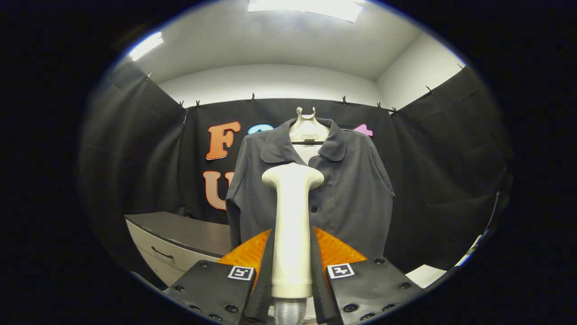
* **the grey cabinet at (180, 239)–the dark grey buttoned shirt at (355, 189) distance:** 0.574 m.
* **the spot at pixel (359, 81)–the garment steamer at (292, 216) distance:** 2.913 m.
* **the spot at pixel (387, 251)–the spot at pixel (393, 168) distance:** 0.851 m.
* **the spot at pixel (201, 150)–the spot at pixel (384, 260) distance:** 1.234 m.
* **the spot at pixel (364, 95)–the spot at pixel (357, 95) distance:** 0.155 m.
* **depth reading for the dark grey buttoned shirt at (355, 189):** 0.366 m.
